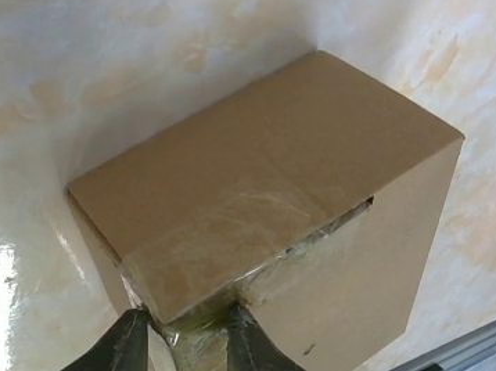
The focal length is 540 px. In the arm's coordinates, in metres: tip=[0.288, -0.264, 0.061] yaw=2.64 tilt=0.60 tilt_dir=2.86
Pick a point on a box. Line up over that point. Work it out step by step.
Box: at (319, 166)
Where the gripper would land: (183, 319)
Gap right in the picture ≈ 0.049 m
Gap up in the picture ≈ 0.029 m
Picture right, in the arm's axes = (cos(yaw), sin(yaw)) = (cos(2.64), sin(2.64)) = (-0.877, 0.481)
Picture up, in the arm's axes = (-sin(yaw), cos(yaw)) = (-0.481, -0.877)
Move = gap right · picture right + gap up · picture up = 0.049 · (-0.877, 0.481) + 0.029 · (-0.481, -0.877) = (-0.057, -0.002) m
Target = tip + move = (0.288, -0.264) + (-0.057, -0.002) = (0.231, -0.266) m
Distance to move = √((-0.057)² + (-0.002)²) = 0.057 m
Already lined up (within 0.02 m)? 0.057 ≥ 0.02, so no
